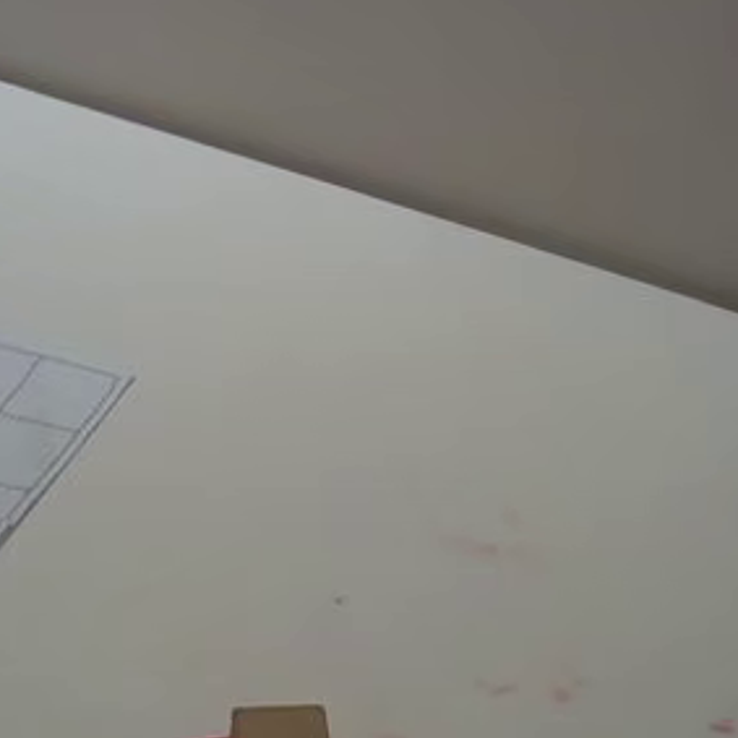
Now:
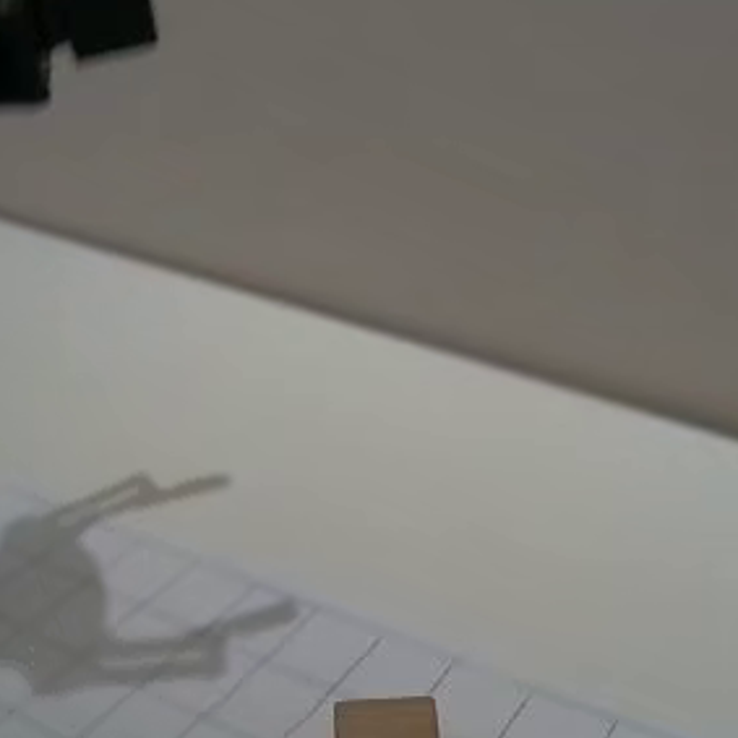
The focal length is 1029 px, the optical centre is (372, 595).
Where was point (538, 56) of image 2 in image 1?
out of view
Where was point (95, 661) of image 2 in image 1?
out of view
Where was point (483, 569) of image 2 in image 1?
out of view
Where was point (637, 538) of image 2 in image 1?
[78, 224]
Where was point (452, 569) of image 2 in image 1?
out of view
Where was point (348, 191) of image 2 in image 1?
out of view
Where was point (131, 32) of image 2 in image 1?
out of view
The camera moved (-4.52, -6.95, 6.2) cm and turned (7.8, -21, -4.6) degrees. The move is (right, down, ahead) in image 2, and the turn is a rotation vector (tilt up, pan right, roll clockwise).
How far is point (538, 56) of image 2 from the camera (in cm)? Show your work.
Same point in image 1: out of view, so can't triangulate
Depth by eye ≈ 37.3 cm
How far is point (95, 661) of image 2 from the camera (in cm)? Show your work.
Same point in image 1: out of view, so can't triangulate
Depth by eye ≈ 32.2 cm
